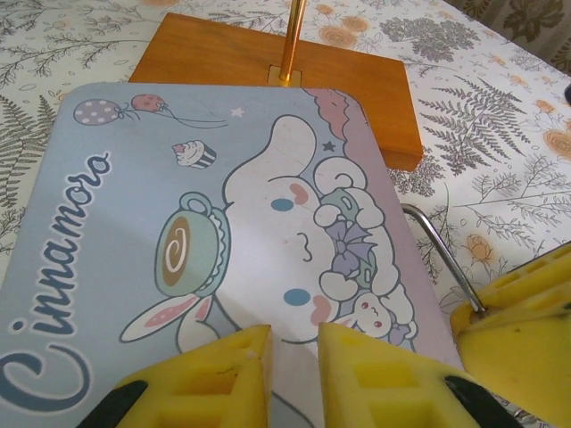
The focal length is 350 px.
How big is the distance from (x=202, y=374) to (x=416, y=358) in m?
0.04

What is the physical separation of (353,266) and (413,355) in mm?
46

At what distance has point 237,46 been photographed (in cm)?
28.1

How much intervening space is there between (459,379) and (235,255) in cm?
7.0

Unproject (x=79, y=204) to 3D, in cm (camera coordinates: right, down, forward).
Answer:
(-6.8, -0.3, 11.2)

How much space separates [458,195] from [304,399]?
21.2 cm

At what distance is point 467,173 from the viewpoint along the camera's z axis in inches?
10.61

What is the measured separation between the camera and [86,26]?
0.958 ft

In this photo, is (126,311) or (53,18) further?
(53,18)

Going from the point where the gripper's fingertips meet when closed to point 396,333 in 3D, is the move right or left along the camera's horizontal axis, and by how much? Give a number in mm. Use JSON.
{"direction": "right", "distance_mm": 31}

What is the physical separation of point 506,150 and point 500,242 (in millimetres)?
105

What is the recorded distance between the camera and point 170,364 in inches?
2.78

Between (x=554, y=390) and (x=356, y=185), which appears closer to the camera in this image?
(x=554, y=390)

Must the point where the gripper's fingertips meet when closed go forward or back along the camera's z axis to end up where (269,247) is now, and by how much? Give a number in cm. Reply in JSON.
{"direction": "forward", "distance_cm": 2.1}

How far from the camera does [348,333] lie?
83mm

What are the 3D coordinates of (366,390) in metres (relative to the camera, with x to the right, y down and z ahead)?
(0.014, 0.031, 0.060)

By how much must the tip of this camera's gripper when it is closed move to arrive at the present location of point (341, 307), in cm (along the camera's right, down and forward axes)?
(1.4, -0.6, 1.4)

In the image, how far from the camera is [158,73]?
245 mm

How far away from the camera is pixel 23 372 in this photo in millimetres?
85

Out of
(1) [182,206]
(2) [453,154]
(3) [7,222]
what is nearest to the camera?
(1) [182,206]

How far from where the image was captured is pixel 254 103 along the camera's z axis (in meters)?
0.15

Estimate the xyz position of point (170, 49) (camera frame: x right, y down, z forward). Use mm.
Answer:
(-90, -126, 263)

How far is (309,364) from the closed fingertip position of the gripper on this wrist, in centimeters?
0.9

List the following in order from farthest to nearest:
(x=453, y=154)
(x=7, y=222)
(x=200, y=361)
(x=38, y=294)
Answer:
(x=453, y=154) → (x=7, y=222) → (x=38, y=294) → (x=200, y=361)

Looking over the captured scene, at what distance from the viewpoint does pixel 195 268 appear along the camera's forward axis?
4.19 inches

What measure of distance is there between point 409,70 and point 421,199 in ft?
0.54

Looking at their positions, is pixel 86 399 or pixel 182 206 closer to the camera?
pixel 86 399
